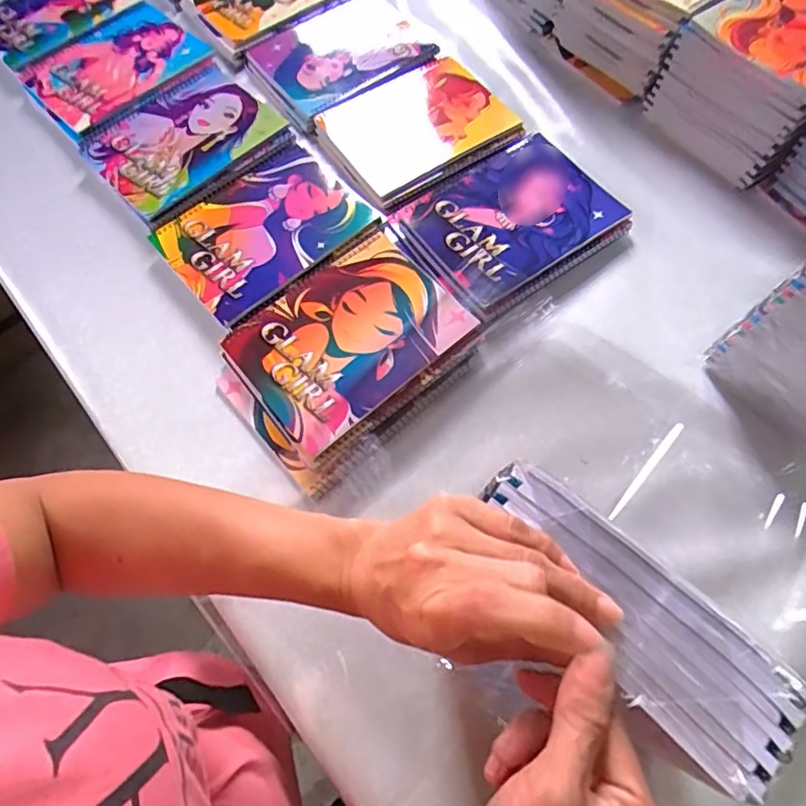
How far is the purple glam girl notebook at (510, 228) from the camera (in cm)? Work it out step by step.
Edge pixels: (432, 274), (585, 173)
Physical size ≈ 19.3 cm
Apparent size = √((585 - 432)² + (274 - 173)²) = 183 px
Focal length ≈ 550 px
Depth = focal length · physical size / apparent size = 550 · 19.3 / 183 = 58.0 cm
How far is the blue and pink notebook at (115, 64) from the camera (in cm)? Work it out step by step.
Edge pixels: (44, 110), (178, 25)
Physical size ≈ 19.7 cm
Apparent size = √((178 - 44)² + (110 - 25)²) = 159 px
Depth = focal length · physical size / apparent size = 550 · 19.7 / 159 = 68.1 cm
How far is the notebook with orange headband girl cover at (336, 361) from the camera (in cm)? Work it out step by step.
Edge pixels: (263, 411), (435, 277)
Physical size ≈ 20.4 cm
Apparent size = √((435 - 263)² + (411 - 277)²) = 218 px
Depth = focal length · physical size / apparent size = 550 · 20.4 / 218 = 51.5 cm
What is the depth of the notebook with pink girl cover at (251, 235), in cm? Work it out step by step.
Edge pixels: (186, 285), (337, 179)
Physical size ≈ 19.3 cm
Apparent size = √((337 - 186)² + (285 - 179)²) = 184 px
Depth = focal length · physical size / apparent size = 550 · 19.3 / 184 = 57.7 cm
